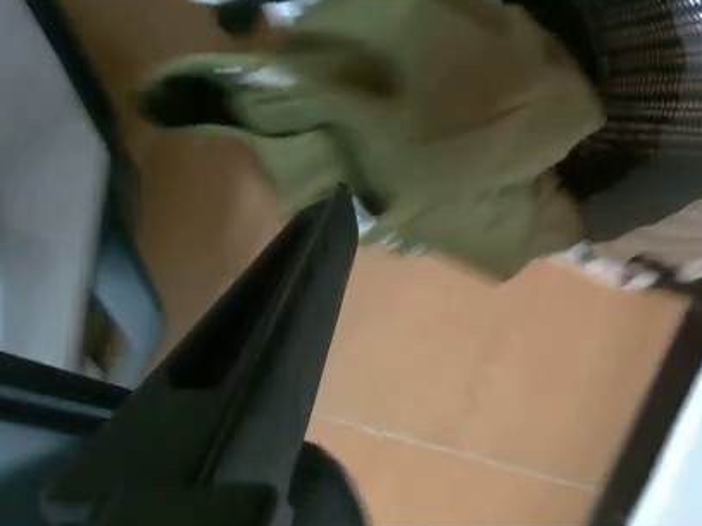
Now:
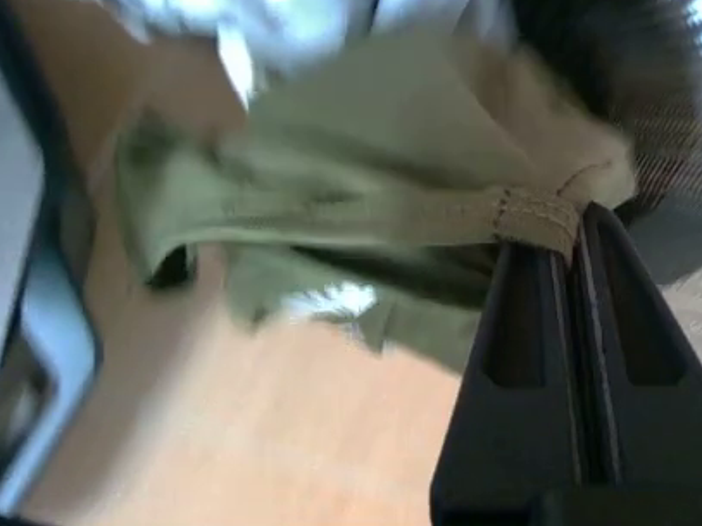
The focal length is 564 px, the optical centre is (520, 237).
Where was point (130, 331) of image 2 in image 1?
[172, 310]
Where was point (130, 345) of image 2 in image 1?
[173, 323]
